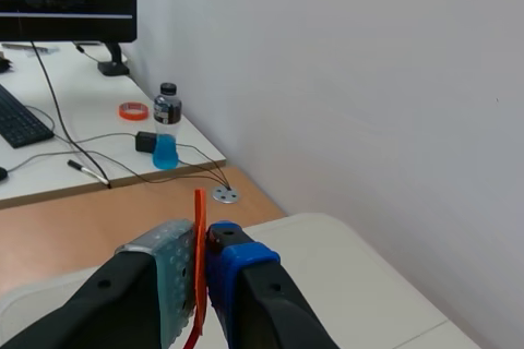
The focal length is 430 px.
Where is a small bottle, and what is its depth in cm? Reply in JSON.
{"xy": [167, 104], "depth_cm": 103.9}
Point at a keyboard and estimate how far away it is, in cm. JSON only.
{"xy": [12, 120], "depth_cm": 121.4}
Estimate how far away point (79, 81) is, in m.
1.508
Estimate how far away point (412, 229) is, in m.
0.759
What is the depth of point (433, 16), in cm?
63.2
